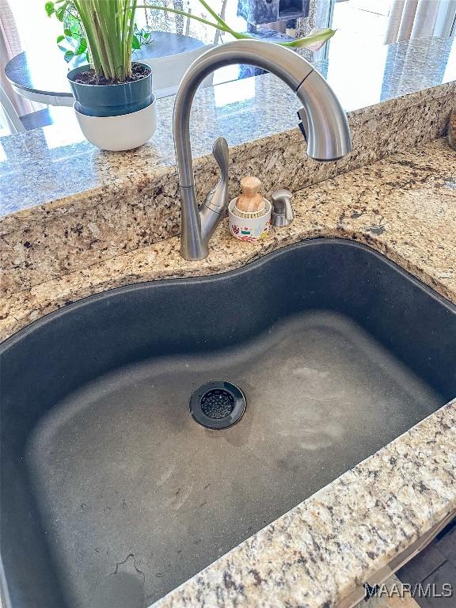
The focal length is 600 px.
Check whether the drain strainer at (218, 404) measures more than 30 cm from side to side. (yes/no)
No.
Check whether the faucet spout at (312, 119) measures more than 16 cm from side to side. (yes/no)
Yes.
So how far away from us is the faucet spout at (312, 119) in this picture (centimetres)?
87.0 cm or so.
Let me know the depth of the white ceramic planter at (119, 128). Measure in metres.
Estimated at 1.161 m.
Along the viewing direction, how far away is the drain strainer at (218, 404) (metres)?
Roughly 1.265 m.
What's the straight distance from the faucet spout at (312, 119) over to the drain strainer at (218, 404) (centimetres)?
Around 63.9 cm.
